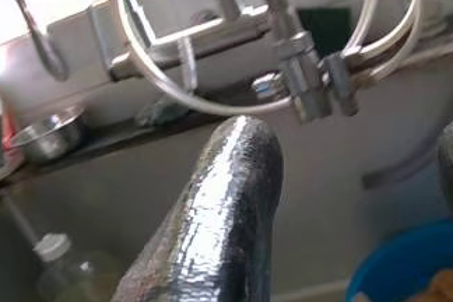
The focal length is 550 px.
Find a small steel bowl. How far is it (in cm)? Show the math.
Position in the image: (44, 141)
Endpoints: (22, 151), (82, 124)
Apparent size = √((82 − 22)² + (151 − 124)²) = 66 px
Actual size ≈ 6.8 cm
Depth = focal length × actual size ÷ apparent size = 550 × 6.8 ÷ 66 = 56.7 cm
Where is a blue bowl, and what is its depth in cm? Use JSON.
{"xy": [401, 269], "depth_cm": 52.8}
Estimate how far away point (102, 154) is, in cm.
56.5
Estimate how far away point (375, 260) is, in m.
0.529
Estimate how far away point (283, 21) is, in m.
0.336
